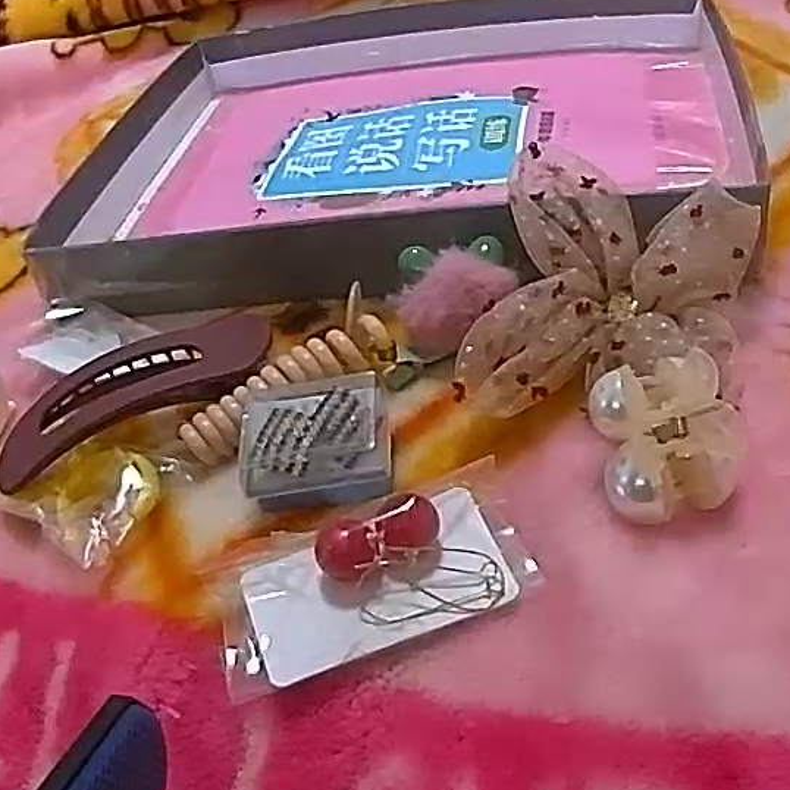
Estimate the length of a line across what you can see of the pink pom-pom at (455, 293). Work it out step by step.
Real size ≈ 4.0 cm
Edge pixels: (404, 346), (488, 259)
Size in pixels = √((488 − 404)² + (346 − 259)²) = 121 px
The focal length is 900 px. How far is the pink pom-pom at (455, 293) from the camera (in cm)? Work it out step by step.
Depth = focal length × real size / size in pixels = 900 × 4.0 / 121 = 29.8 cm
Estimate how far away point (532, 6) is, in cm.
46.3
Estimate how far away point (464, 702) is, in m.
0.220
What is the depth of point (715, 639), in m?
0.221
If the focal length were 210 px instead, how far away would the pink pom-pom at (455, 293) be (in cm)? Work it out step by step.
Depth = focal length × real size / size in pixels = 210 × 4.0 / 121 = 6.9 cm
